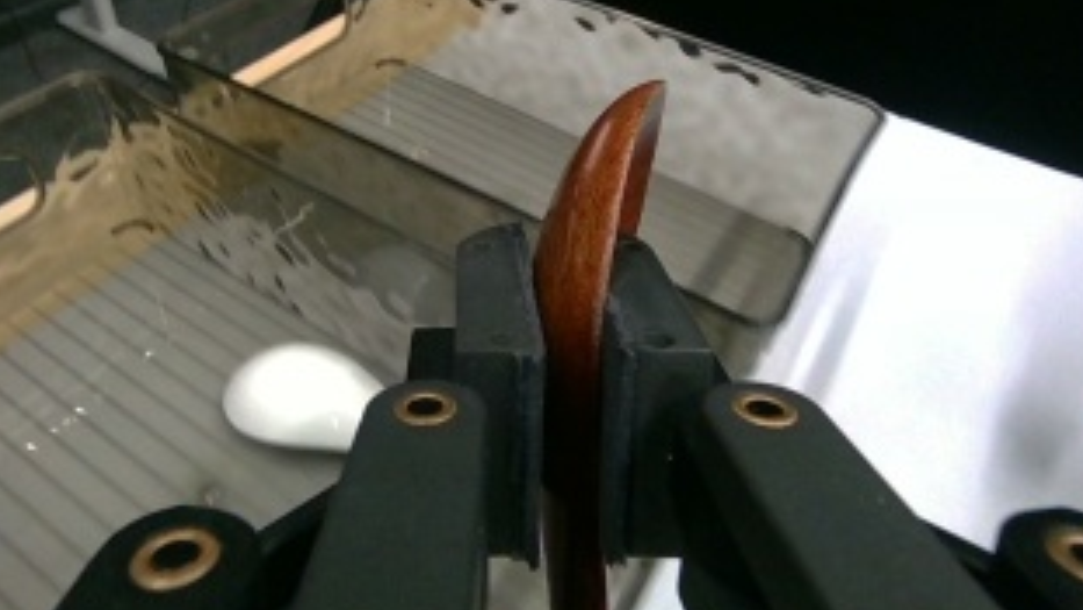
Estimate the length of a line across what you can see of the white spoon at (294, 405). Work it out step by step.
Real size: about 3.5 cm
Edge pixels: (275, 445), (322, 351)
Size in the image = sqrt((322 - 275)^2 + (445 - 351)^2) = 105 px
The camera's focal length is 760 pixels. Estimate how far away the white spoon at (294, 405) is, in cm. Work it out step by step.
Distance from the camera = focal length * real size / size in the image = 760 * 3.5 / 105 = 25.3 cm
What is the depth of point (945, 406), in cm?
29.2
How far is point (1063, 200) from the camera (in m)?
0.39
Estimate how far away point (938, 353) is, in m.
0.31
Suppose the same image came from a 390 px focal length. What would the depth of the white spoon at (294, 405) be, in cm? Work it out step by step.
Distance from the camera = focal length * real size / size in the image = 390 * 3.5 / 105 = 13.0 cm
